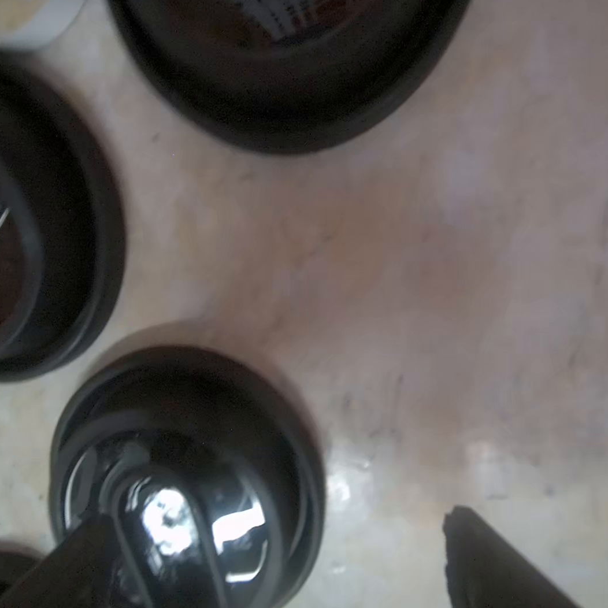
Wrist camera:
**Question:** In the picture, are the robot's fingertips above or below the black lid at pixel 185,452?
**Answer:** The robot's fingertips appear below the black lid at pixel 185,452 in the picture.

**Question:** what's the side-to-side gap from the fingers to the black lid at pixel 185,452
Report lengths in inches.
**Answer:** I'd say 1.0 in to the left.

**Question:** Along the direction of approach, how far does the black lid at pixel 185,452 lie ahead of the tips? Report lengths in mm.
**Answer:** 19 mm or so.

